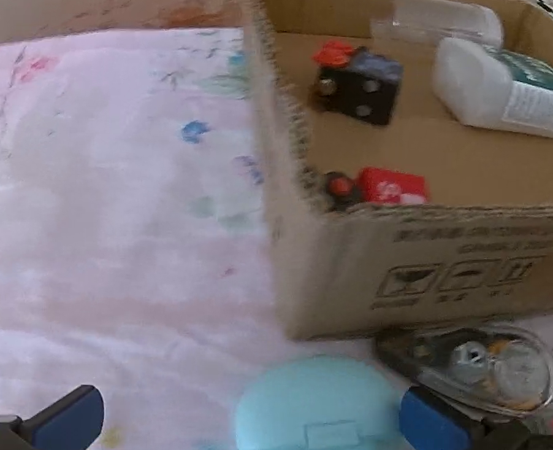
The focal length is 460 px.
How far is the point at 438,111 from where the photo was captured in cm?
26.7

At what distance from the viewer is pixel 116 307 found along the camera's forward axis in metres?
0.174

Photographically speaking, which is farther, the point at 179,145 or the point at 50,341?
the point at 179,145

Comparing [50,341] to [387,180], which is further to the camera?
[387,180]

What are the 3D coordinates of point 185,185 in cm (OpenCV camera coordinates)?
(-4.5, -2.0, 22.2)

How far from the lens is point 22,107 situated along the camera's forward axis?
9.92 inches

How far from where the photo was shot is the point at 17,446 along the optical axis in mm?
71

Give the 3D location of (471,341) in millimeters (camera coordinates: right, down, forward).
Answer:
(82, 46, 173)

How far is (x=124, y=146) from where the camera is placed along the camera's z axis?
0.772 ft

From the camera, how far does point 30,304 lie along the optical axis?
0.550ft

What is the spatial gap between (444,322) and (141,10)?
0.350 metres

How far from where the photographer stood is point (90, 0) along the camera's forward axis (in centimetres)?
37.8

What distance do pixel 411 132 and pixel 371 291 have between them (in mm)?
129

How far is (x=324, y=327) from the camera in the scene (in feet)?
0.545

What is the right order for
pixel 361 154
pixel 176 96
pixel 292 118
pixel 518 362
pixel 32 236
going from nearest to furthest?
pixel 292 118
pixel 518 362
pixel 32 236
pixel 361 154
pixel 176 96

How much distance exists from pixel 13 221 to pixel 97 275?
57 millimetres

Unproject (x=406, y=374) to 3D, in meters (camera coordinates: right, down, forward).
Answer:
(0.052, 0.057, 0.167)

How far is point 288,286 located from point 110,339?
72 mm

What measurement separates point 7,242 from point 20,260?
0.046 ft

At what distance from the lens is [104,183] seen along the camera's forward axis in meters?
0.217

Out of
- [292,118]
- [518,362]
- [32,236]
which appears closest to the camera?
[292,118]

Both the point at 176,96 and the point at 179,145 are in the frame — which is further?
the point at 176,96

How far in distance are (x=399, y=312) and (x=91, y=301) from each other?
0.401 feet
